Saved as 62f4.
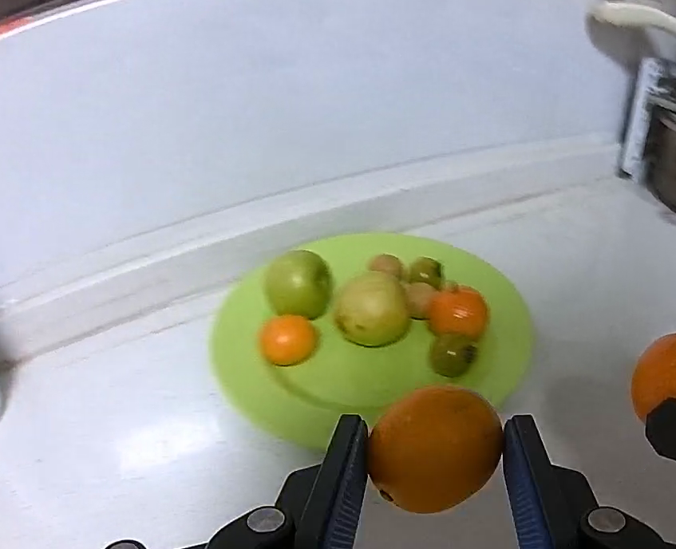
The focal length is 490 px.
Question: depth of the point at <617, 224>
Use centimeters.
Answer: approximately 46.4 cm

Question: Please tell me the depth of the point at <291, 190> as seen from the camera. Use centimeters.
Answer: approximately 42.1 cm

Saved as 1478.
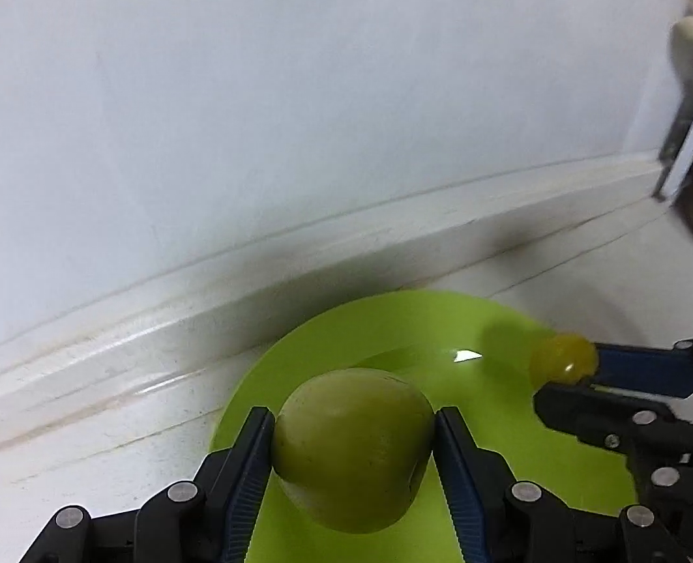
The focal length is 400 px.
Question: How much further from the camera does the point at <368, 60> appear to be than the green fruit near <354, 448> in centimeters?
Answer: approximately 6.8 cm

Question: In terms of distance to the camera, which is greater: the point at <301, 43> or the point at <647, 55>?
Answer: the point at <647, 55>

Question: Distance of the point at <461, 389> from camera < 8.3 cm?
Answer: no

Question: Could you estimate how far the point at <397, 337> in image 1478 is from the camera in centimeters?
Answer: approximately 21.9 cm

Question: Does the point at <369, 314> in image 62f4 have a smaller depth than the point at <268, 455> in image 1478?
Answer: no

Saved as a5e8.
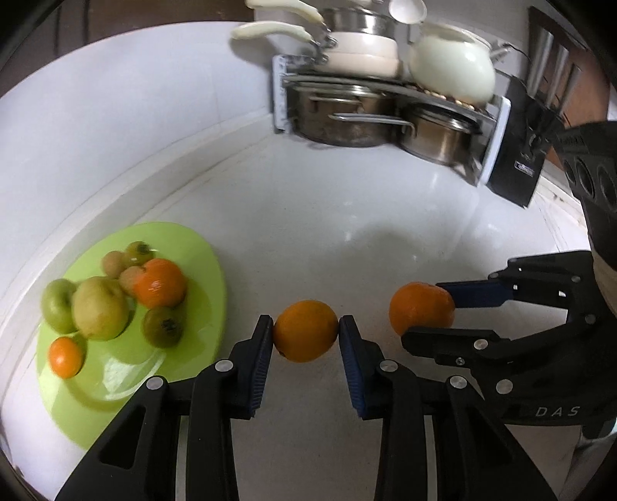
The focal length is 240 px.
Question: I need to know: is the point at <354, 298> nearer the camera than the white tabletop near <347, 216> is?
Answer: yes

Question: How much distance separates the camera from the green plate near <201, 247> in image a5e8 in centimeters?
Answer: approximately 18.8 cm

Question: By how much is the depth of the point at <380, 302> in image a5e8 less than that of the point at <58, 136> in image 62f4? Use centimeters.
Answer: 13.9 cm

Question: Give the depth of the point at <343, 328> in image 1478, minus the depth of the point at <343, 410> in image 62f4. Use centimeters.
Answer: -7.1 cm

